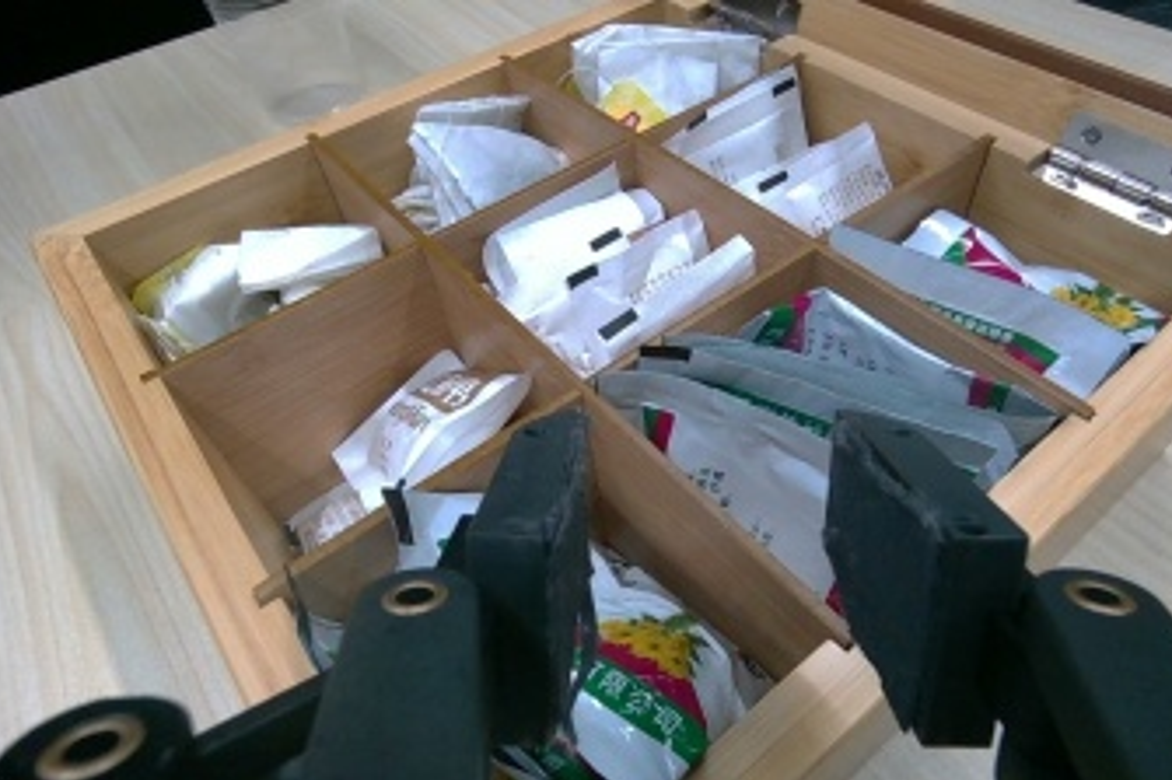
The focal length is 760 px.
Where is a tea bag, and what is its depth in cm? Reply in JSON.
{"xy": [743, 138], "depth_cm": 23.5}
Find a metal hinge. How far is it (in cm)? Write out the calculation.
Position in the image: (1121, 169)
Edge pixels: (1109, 212), (1141, 138)
Apparent size = sqrt((1141 - 1109)^2 + (212 - 138)^2) = 81 px
True size: about 2.0 cm
Depth = focal length * true size / apparent size = 760 * 2.0 / 81 = 18.8 cm
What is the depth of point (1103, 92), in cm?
19.6
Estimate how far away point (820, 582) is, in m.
0.151
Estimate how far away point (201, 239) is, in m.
0.224
